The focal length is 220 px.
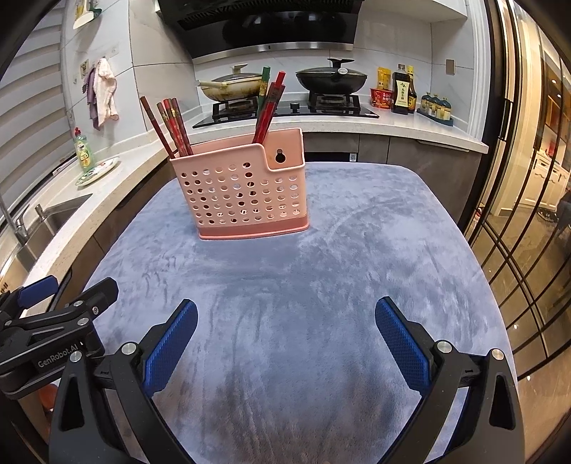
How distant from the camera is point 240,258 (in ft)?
1.036

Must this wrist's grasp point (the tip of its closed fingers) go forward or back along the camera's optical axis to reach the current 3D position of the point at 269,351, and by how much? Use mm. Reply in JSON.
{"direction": "forward", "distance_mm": 83}

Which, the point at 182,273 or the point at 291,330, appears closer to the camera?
the point at 291,330

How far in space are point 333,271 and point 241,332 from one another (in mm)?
138

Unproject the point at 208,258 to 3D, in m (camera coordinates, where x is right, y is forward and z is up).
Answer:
(-0.118, 0.320, -0.028)

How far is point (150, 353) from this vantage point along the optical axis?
66 mm

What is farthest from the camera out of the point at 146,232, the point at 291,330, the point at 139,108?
the point at 139,108

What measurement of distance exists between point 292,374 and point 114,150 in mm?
1086

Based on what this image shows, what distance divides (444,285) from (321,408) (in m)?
0.219

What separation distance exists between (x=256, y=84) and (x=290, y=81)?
390mm

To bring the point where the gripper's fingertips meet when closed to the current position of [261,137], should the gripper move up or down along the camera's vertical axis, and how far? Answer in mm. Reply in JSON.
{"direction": "up", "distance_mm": 161}

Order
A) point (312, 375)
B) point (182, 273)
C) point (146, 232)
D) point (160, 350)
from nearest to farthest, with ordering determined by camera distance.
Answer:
point (160, 350)
point (312, 375)
point (182, 273)
point (146, 232)

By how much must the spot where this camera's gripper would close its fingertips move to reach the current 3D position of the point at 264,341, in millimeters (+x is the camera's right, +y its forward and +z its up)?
(-25, 91, -73)

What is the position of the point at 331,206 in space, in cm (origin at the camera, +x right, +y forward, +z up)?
(7.8, 38.7, 5.9)

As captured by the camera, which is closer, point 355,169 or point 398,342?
point 398,342

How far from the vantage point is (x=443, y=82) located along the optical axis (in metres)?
0.776

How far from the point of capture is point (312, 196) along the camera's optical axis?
0.419m

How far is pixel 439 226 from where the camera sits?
327 mm

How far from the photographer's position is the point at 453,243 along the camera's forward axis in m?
0.294

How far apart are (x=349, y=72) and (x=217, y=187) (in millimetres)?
795

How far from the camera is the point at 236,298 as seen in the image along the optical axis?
0.870ft

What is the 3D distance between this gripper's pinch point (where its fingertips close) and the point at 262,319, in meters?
0.128

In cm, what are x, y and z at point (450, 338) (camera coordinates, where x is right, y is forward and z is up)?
(19.0, 18.5, -11.5)

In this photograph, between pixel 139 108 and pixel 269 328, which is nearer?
pixel 269 328

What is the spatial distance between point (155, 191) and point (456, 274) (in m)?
0.794

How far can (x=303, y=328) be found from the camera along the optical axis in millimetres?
227

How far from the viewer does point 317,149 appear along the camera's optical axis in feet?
2.468
